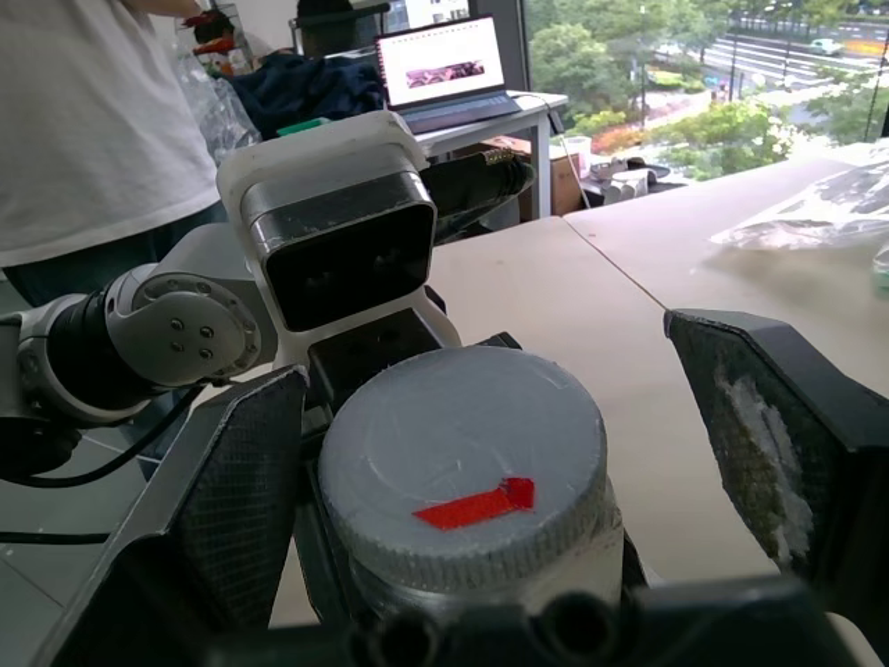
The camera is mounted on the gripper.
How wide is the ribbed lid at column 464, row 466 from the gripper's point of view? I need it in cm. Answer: 4.6 cm
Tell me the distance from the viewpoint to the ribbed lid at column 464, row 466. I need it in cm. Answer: 8.3 cm
